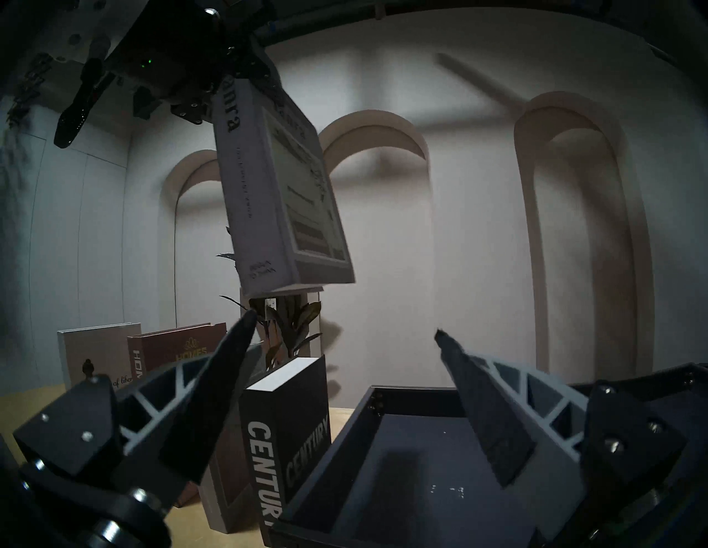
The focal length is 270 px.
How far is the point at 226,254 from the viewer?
1575 millimetres

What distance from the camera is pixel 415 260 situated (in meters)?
1.698

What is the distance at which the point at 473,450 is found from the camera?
1.181 feet

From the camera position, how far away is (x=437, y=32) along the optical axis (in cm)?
153.6

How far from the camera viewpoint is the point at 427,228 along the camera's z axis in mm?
1686

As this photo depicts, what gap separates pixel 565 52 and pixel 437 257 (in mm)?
1684

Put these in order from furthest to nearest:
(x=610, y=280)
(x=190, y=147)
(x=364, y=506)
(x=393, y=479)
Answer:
(x=190, y=147), (x=610, y=280), (x=393, y=479), (x=364, y=506)

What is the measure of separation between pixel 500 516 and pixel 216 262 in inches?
86.55

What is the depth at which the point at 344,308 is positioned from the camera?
1.808 m

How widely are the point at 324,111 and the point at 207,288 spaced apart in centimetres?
156.4

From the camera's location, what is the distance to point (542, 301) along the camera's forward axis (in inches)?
59.39

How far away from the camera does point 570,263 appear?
1475mm

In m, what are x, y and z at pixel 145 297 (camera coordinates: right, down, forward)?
(-1.639, 0.180, 1.981)

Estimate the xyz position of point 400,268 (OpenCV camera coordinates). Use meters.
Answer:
(0.319, -0.036, 1.722)

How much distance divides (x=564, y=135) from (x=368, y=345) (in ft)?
6.208

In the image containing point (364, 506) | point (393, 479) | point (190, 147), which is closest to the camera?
point (364, 506)

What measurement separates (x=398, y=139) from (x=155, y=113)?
213.9 centimetres

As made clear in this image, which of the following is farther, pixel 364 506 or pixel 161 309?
pixel 161 309

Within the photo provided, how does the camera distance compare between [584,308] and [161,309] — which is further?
[161,309]

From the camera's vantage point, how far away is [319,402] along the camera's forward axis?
0.383m

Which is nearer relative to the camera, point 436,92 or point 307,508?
point 307,508

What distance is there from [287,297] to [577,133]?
216.1 centimetres

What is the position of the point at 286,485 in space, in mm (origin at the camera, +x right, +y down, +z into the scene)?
(-71, 236, 272)
